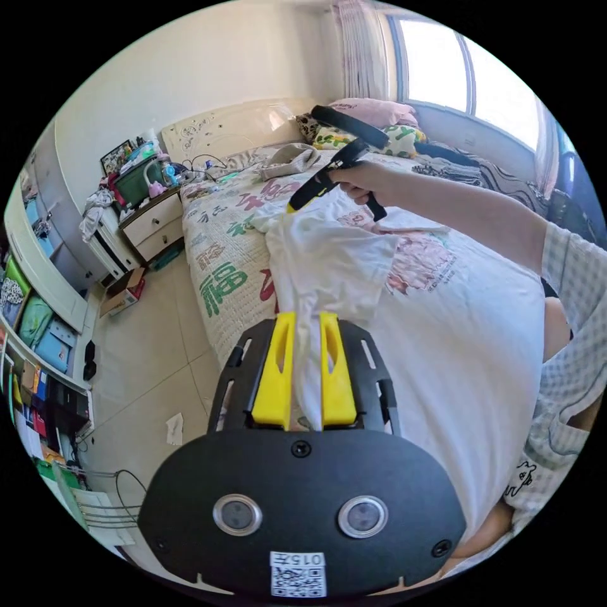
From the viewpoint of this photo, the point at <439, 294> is 218 mm away.
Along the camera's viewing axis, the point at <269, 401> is 65 mm out.
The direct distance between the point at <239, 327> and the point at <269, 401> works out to 183 mm.
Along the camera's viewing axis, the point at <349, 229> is 306 mm out.
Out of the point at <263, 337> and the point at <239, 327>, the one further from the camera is the point at <239, 327>.
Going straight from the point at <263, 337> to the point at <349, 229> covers 287 mm.
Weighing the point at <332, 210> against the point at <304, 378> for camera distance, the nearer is the point at <304, 378>.
